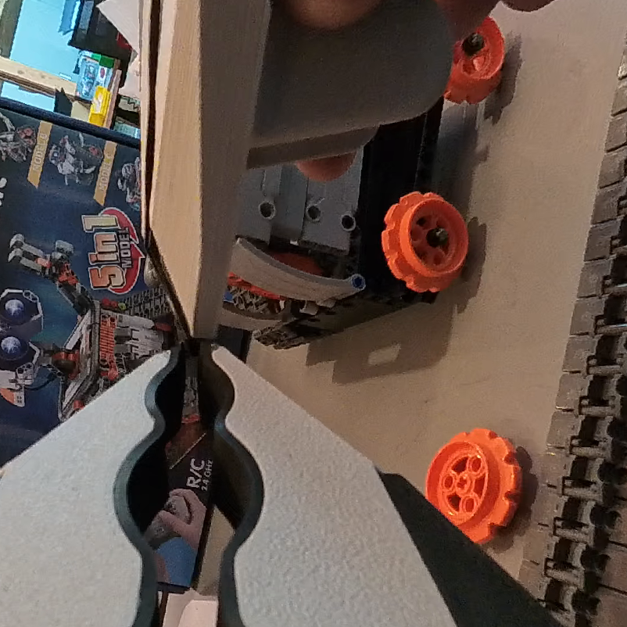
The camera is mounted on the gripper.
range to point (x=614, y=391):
19 cm
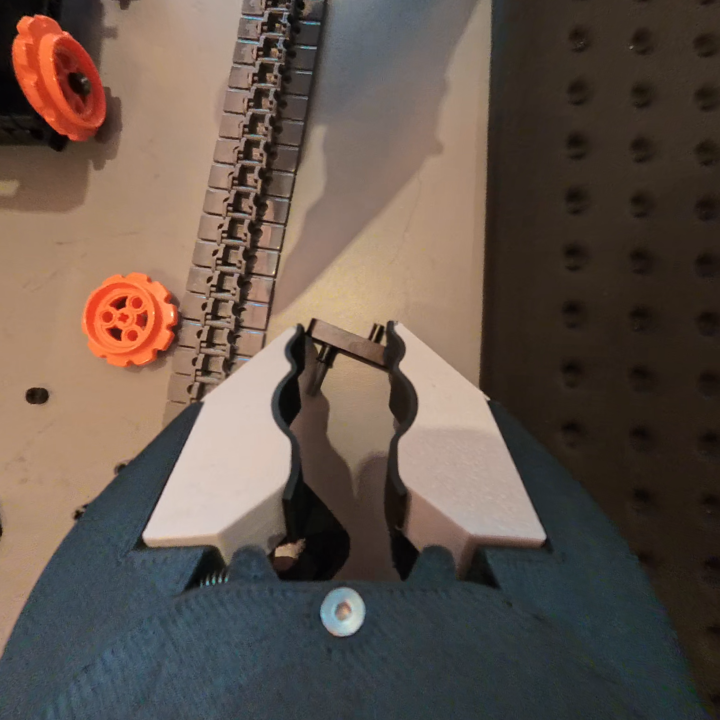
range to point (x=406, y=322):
16 cm
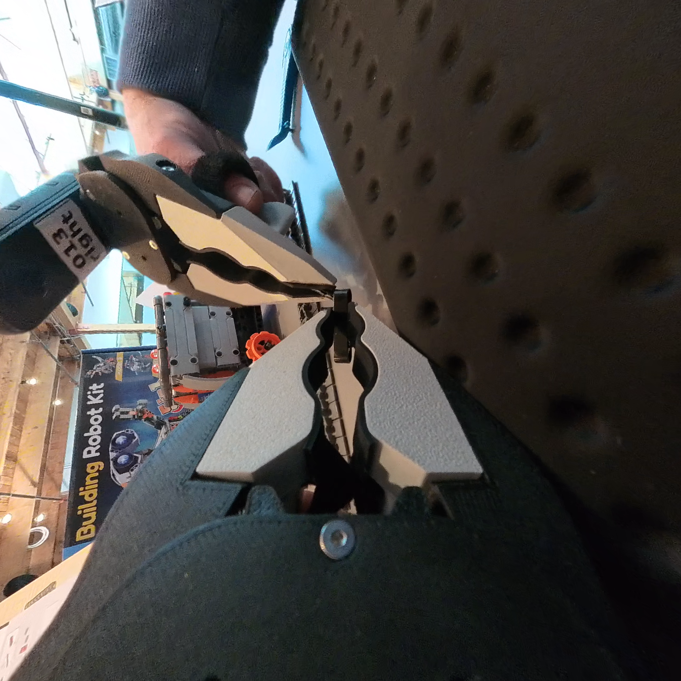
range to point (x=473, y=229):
8 cm
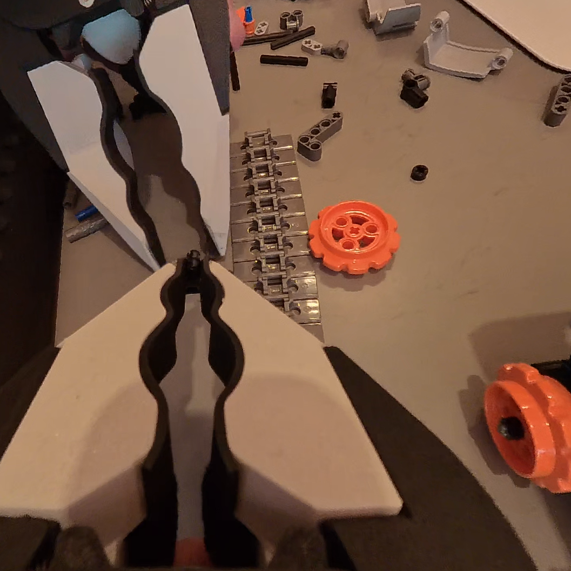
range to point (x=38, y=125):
17 cm
